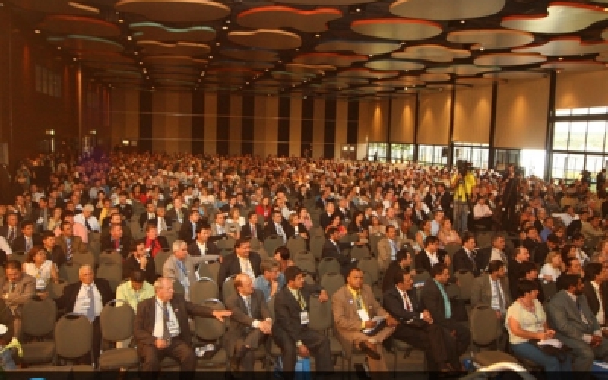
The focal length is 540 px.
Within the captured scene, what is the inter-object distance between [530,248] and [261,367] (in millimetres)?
6018

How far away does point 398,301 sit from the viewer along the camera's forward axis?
21.2 ft

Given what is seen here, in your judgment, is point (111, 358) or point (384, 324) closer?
point (111, 358)

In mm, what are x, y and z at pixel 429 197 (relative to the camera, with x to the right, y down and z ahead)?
(3635, 231, 15648)

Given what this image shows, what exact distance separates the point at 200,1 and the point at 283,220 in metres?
5.18

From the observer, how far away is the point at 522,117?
25516 mm

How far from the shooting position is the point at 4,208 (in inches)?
431

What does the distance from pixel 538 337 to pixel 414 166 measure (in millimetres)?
23976

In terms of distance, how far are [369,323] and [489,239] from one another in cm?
593

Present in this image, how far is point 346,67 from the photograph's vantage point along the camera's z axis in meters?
23.9

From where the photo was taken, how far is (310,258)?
855 centimetres

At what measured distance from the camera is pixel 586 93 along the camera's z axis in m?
21.5

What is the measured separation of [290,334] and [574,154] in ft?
65.2

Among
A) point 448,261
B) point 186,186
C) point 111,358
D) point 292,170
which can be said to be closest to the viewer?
point 111,358

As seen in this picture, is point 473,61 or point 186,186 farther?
point 473,61

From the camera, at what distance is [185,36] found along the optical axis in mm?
17172

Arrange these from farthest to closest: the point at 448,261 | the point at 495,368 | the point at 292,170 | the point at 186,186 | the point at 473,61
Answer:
the point at 292,170, the point at 473,61, the point at 186,186, the point at 448,261, the point at 495,368

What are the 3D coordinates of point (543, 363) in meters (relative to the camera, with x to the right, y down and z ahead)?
(2.53, 1.83, 5.71)

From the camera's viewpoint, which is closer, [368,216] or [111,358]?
[111,358]

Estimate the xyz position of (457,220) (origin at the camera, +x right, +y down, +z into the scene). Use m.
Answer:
(4.31, 0.84, 15.24)

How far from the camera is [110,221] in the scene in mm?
10094

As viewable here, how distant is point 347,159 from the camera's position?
46188 millimetres

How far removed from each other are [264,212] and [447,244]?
15.0ft
